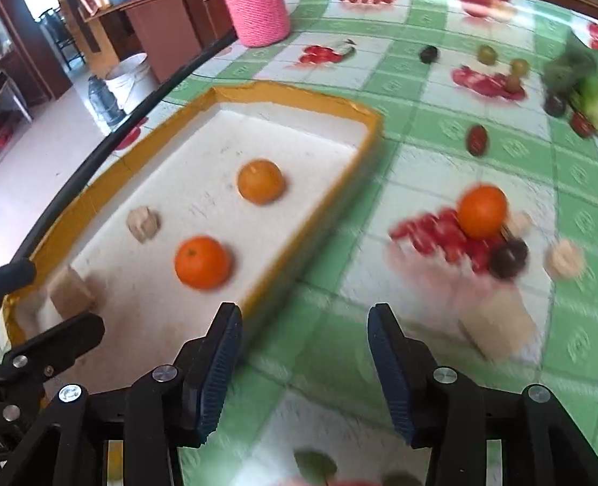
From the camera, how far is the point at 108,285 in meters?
0.226

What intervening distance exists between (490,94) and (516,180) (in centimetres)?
12.2

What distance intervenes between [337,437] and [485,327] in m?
0.093

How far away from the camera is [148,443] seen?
0.178 feet

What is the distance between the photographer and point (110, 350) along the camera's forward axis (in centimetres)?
19.5

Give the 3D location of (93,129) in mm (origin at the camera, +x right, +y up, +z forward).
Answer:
(-1477, 794, 1936)

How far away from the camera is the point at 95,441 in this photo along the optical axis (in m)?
0.059

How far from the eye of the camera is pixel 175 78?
1.239 ft

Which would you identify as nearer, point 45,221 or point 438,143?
point 438,143

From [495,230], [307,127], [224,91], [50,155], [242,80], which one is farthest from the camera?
[50,155]

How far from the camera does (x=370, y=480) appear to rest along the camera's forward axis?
133 millimetres

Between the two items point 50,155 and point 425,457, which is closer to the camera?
point 425,457

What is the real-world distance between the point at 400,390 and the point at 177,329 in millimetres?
159

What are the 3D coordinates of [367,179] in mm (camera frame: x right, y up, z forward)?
(51, 46, 236)

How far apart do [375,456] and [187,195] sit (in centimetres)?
23.1

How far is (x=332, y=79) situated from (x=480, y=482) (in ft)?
1.147

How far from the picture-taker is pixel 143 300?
0.213 m

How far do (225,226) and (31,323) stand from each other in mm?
197

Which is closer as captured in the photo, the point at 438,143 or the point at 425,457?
the point at 425,457

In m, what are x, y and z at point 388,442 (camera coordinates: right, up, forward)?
(0.046, -0.103, 0.143)

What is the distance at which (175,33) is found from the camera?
121.2cm

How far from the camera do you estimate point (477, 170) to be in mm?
223

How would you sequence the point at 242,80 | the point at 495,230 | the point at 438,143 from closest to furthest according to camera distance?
the point at 495,230
the point at 438,143
the point at 242,80
